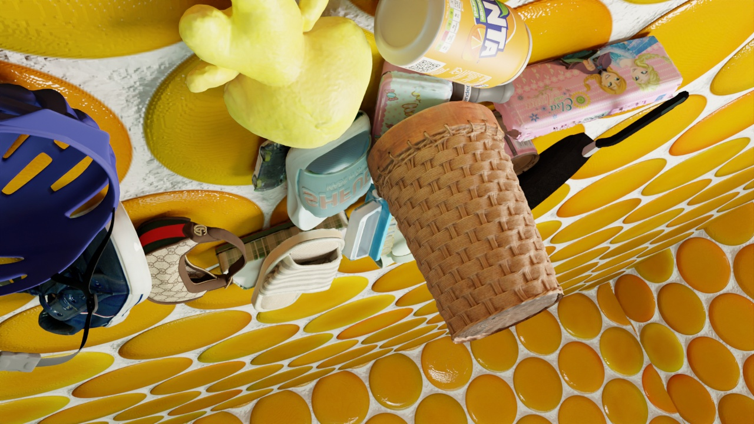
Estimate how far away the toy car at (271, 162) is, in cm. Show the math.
Edge pixels: (272, 141), (260, 191)
Actual span parallel to the image plane ≈ 5.9 cm
Span in the image = √((272 − 260)² + (191 − 141)²) = 51 px
Focal length ≈ 540 px
Distance from the camera = focal length × actual span ÷ span in the image = 540 × 5.9 ÷ 51 = 62.5 cm
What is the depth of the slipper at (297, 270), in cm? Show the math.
Edge pixels: (254, 285), (343, 247)
Actual span parallel to the image plane ≈ 14.9 cm
Span in the image = √((343 − 254)² + (285 − 247)²) = 97 px
Distance from the camera = focal length × actual span ÷ span in the image = 540 × 14.9 ÷ 97 = 82.9 cm
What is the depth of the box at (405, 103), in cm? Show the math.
Edge pixels: (376, 100), (450, 100)
Actual span parallel to the image plane ≈ 8.5 cm
Span in the image = 450 − 376 = 74 px
Distance from the camera = focal length × actual span ÷ span in the image = 540 × 8.5 ÷ 74 = 62.0 cm
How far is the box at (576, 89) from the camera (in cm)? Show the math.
Edge pixels: (498, 111), (672, 61)
Actual span parallel to the image plane ≈ 22.7 cm
Span in the image = √((672 − 498)² + (111 − 61)²) = 181 px
Distance from the camera = focal length × actual span ÷ span in the image = 540 × 22.7 ÷ 181 = 67.7 cm
